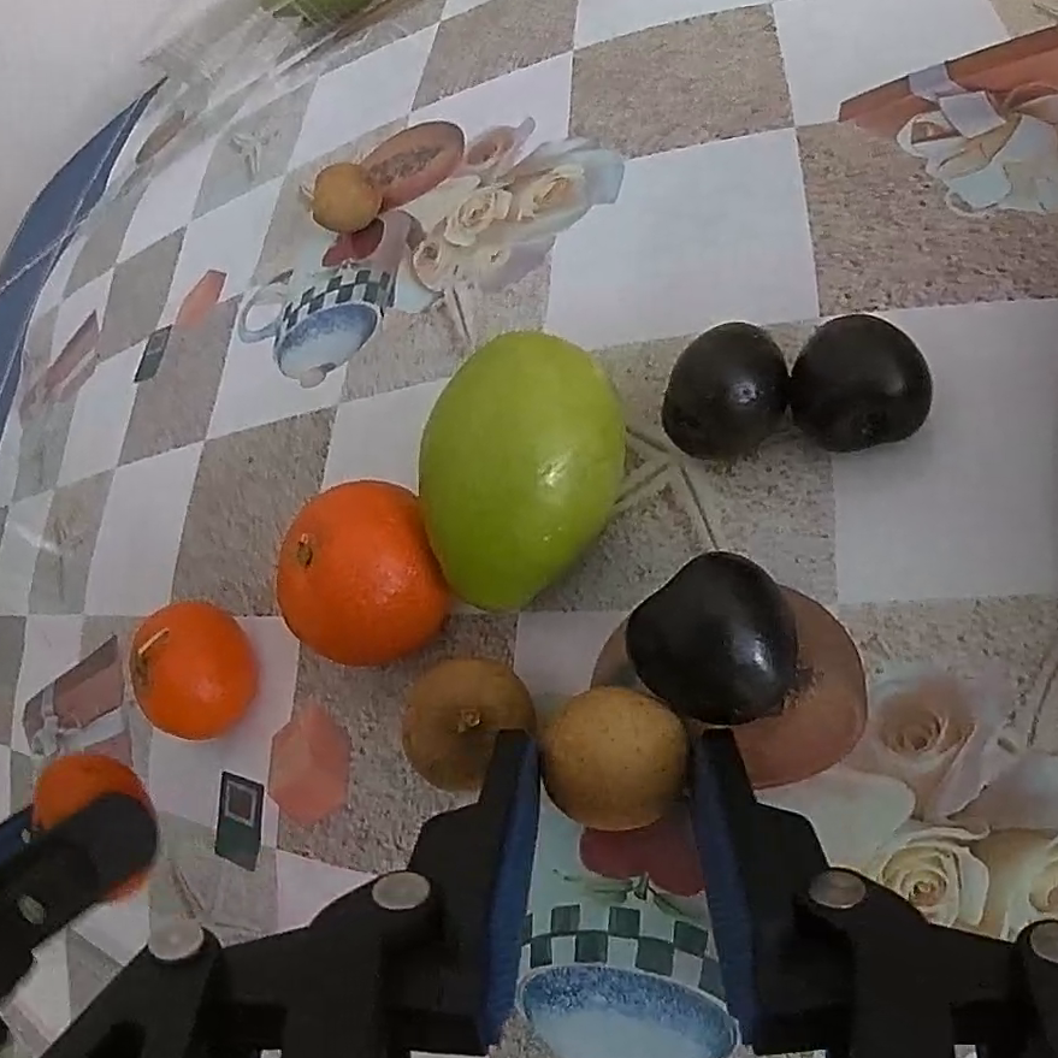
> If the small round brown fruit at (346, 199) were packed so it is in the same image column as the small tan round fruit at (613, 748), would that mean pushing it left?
no
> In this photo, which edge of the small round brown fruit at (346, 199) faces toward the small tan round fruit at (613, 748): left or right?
right
